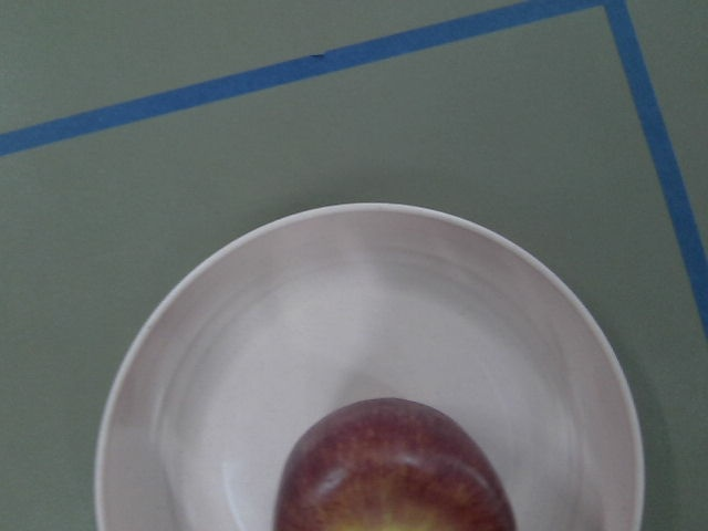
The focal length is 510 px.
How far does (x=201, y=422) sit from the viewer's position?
0.699 ft

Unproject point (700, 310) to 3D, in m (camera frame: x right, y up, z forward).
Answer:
(0.147, -0.018, 0.216)

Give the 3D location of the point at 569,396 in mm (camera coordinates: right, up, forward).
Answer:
(85, -51, 202)

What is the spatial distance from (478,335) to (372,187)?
3.04 inches

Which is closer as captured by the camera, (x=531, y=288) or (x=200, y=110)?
(x=531, y=288)

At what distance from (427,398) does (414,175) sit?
9.5 centimetres

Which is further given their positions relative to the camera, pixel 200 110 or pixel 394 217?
pixel 200 110

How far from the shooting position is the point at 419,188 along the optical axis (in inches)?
8.75

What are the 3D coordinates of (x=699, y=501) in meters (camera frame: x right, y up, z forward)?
(0.143, -0.097, 0.211)

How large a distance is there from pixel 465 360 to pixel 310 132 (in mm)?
118

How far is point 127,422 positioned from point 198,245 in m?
0.077

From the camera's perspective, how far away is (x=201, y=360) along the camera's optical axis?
21.3 centimetres

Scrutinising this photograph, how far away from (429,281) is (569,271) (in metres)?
0.061

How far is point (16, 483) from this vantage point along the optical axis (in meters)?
0.217

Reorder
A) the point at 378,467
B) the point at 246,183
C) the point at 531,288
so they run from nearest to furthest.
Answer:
the point at 378,467 → the point at 531,288 → the point at 246,183

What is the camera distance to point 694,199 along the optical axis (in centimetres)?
22.0

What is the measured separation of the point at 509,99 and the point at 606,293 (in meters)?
0.094

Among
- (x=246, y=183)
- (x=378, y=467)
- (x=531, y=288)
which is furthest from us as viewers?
(x=246, y=183)

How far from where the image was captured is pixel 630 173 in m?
0.221

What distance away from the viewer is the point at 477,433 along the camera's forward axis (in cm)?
21.0

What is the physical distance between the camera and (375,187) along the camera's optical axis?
22.3cm

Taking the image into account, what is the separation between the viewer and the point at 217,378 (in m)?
0.214
